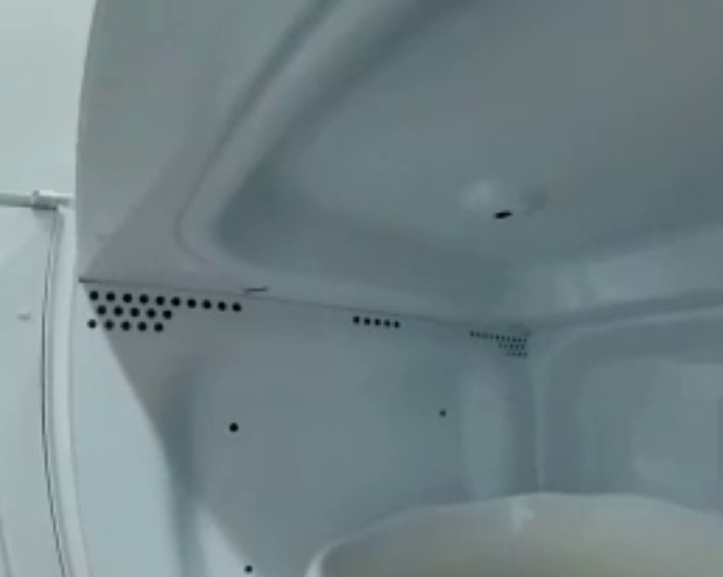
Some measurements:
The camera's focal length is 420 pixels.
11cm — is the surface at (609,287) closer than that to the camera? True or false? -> false
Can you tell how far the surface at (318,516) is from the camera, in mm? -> About 197mm from the camera.
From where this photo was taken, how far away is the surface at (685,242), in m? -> Close to 0.167m.
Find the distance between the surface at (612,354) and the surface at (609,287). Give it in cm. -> Estimated: 6.0cm.
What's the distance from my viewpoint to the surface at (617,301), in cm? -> About 20.4cm.
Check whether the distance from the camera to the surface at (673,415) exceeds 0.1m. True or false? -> true
